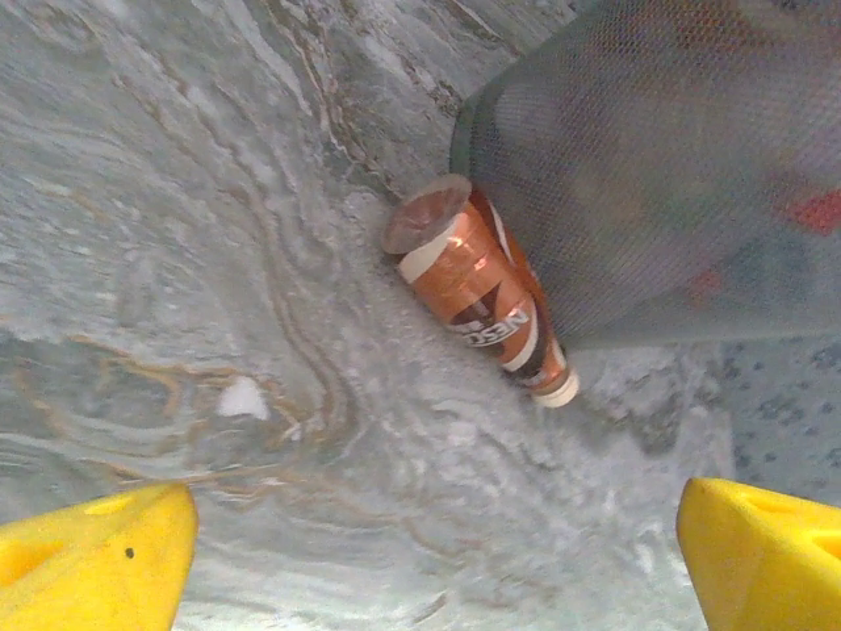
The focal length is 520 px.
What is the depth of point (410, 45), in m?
0.329
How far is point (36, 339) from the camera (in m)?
0.173
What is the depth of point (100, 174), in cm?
19.4
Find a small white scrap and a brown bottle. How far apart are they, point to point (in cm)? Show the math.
Small white scrap: pixel (239, 398), depth: about 21.7 cm
Brown bottle: pixel (480, 291), depth: about 25.3 cm
Offset across the image: about 11.5 cm
Depth offset = 25.3 - 21.7 = 3.6 cm
Distance = sqrt(offset across the image^2 + depth offset^2) = sqrt(11.5^2 + 3.6^2) = 12.1 cm
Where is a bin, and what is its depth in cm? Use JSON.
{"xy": [657, 158], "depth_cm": 24.6}
